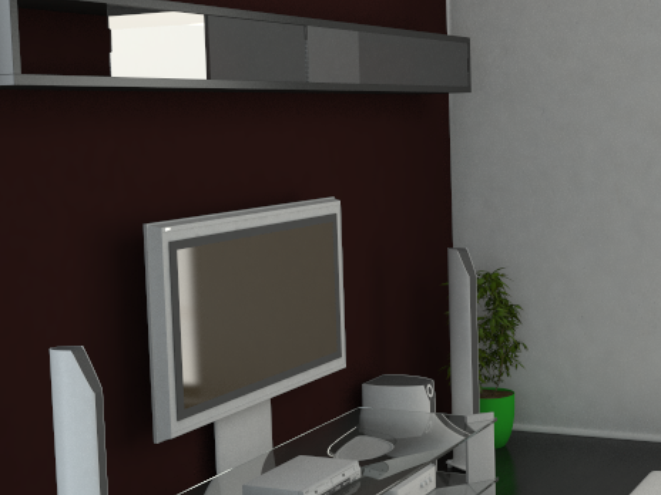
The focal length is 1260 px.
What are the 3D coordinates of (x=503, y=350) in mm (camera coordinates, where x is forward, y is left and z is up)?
(7409, -1021, -609)

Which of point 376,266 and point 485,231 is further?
point 485,231

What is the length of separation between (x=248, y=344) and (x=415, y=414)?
1263 millimetres

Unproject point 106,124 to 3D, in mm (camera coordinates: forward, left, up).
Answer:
(4623, 810, 447)

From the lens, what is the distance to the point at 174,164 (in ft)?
16.4

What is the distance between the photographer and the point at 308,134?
5.93 metres

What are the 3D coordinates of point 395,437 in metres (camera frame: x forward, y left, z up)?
(5.66, -0.29, -0.85)

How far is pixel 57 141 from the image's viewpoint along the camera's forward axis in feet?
14.4

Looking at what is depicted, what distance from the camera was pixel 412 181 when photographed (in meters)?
6.97

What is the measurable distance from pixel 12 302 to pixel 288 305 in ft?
4.83

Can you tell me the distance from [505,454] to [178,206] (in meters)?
2.74

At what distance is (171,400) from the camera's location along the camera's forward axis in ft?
15.3

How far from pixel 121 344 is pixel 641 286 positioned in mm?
3370

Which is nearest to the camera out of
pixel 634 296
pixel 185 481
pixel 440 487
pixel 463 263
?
pixel 185 481

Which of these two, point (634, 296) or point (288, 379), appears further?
point (634, 296)

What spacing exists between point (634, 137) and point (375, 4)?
5.36 feet

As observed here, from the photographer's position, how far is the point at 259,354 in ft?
17.1

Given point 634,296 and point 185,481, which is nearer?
point 185,481

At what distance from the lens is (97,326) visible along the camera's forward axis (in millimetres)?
4600

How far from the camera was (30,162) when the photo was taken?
4278 millimetres

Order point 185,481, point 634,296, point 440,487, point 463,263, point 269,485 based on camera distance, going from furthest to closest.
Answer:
point 634,296
point 463,263
point 440,487
point 185,481
point 269,485

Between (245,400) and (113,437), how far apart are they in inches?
25.0

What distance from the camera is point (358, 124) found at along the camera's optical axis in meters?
6.38
